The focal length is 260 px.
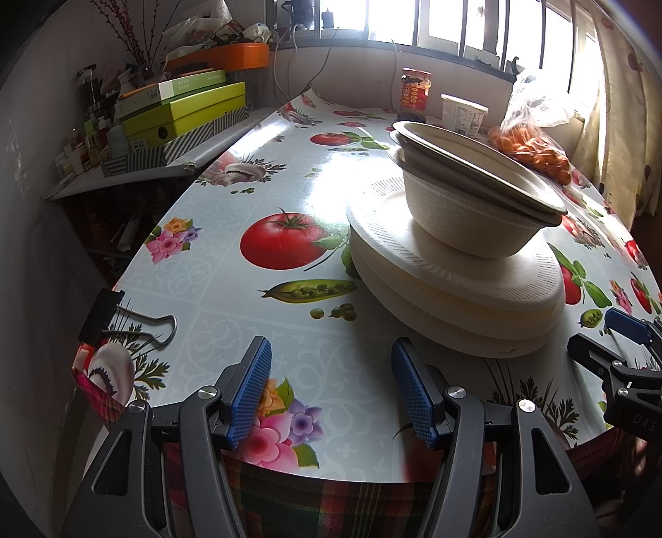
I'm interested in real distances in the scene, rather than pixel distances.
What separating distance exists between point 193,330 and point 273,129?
0.367 metres

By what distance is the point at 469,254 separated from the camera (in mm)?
143

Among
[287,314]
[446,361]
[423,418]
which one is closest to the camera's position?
[423,418]

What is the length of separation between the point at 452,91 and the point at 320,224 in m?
0.701

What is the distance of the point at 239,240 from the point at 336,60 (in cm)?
68.7

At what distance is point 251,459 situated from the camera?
0.282ft

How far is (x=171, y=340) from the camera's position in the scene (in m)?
0.128

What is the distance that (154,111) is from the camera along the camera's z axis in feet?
0.967

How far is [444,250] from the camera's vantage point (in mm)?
146

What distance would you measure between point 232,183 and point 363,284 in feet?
0.640

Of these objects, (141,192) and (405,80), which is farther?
(141,192)

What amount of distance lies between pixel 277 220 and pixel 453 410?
18.6cm

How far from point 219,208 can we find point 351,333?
0.175 m

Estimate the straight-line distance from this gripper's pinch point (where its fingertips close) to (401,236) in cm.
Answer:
7.9

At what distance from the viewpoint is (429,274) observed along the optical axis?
11.5 centimetres

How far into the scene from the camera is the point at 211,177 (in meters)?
0.255

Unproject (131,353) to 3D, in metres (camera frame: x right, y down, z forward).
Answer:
(-0.124, 0.047, 0.119)

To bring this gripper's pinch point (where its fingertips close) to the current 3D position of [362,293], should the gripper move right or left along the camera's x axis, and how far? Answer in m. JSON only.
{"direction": "right", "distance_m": 0.020}

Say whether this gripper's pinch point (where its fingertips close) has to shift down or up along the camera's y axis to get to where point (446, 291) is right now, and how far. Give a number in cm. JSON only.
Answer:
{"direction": "up", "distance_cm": 2.9}

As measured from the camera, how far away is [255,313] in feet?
0.472

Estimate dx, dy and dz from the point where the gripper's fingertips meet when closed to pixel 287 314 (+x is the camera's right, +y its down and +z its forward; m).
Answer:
(-0.024, -0.014, 0.013)

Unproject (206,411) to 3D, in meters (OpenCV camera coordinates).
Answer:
(-0.040, 0.043, 0.067)

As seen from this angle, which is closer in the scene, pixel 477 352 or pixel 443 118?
pixel 477 352

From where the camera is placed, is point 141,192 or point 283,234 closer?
point 283,234

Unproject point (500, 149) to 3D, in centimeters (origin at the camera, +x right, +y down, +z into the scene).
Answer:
(37.4, -28.2, 41.2)

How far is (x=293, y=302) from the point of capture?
0.491 ft

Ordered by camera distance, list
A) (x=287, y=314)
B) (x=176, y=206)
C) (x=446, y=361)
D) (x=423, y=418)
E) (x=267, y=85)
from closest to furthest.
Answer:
(x=423, y=418), (x=446, y=361), (x=287, y=314), (x=176, y=206), (x=267, y=85)
